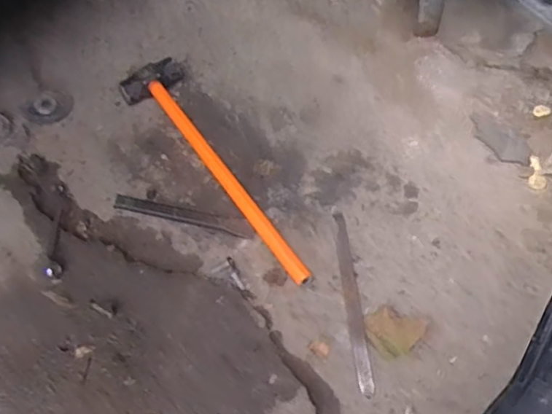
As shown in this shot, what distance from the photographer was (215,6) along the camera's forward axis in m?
0.971

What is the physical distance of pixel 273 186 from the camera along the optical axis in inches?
33.59

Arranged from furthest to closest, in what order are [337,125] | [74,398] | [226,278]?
[337,125] → [226,278] → [74,398]

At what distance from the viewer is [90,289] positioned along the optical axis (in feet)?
2.497

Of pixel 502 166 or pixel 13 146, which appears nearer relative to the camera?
pixel 13 146

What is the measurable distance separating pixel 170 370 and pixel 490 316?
0.418 m

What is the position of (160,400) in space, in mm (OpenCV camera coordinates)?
(-142, 238, 707)

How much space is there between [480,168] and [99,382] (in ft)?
2.002

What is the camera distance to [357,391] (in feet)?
2.366

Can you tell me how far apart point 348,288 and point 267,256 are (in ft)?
0.391

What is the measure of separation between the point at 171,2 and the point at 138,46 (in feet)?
0.350

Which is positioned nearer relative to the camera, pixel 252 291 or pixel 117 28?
pixel 252 291

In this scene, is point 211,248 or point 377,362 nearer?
point 377,362

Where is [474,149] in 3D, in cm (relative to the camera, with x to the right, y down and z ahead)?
(30.0, -8.8, 87.1)

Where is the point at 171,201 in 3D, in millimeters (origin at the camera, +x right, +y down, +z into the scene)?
(-150, -8, 829)

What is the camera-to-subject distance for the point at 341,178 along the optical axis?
85.7 centimetres

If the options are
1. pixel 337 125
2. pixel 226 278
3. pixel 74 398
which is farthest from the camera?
pixel 337 125

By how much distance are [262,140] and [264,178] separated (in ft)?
0.211

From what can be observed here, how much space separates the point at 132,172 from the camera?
0.824m

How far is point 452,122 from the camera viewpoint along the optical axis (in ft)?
2.932

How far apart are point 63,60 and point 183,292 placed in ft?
1.158

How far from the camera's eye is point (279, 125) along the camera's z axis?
90.0cm

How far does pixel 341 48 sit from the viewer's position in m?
0.968
